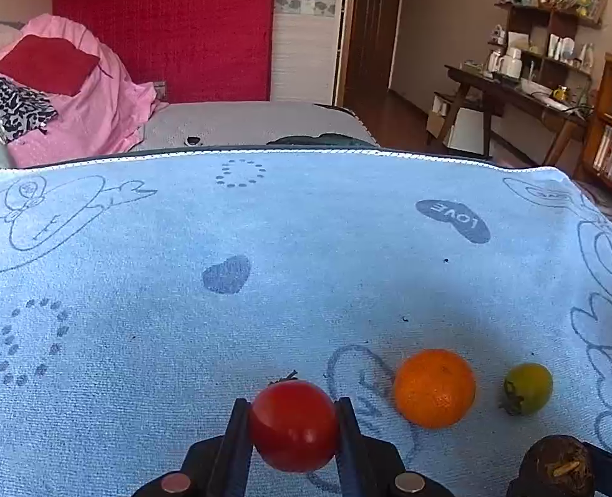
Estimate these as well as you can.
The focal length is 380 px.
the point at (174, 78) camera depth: 2.59 m
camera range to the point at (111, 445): 0.14 m
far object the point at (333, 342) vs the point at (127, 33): The point at (127, 33)
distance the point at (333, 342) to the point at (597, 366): 0.19 m
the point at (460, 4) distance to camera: 2.90 m
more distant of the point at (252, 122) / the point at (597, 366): The point at (252, 122)
